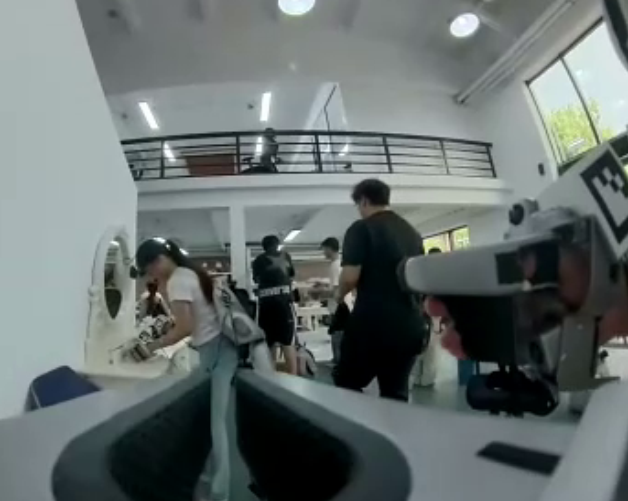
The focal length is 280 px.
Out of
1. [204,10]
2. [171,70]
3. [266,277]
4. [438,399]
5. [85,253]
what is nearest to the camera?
[85,253]

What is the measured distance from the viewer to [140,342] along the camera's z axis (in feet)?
4.09

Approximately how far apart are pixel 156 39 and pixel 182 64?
718 millimetres

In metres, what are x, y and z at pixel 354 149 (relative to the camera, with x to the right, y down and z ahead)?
(0.776, -1.789, 4.927)

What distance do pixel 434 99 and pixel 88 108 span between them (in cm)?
669.7

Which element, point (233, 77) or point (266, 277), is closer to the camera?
point (266, 277)

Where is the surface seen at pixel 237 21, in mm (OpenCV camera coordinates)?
(-1126, -4328, 4097)

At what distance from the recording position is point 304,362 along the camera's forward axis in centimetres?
323.1

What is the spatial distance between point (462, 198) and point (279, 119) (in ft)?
13.84

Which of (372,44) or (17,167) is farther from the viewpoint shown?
(372,44)

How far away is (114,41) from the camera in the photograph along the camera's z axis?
3438 mm

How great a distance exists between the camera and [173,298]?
1273 millimetres

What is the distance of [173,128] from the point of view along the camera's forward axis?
537.3 centimetres

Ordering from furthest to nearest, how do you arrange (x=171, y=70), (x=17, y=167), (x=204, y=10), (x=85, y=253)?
(x=171, y=70) → (x=204, y=10) → (x=85, y=253) → (x=17, y=167)

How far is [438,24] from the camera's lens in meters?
4.93

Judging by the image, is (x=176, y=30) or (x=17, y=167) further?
(x=176, y=30)

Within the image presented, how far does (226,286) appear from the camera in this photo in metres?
1.42

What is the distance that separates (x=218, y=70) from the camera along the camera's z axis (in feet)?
14.78

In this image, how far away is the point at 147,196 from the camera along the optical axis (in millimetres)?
3722

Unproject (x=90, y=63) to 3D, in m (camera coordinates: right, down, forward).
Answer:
(-1.289, -1.199, 1.101)

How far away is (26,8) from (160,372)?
1.85 meters

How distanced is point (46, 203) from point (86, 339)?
2.642 ft

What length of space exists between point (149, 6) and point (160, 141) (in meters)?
2.63
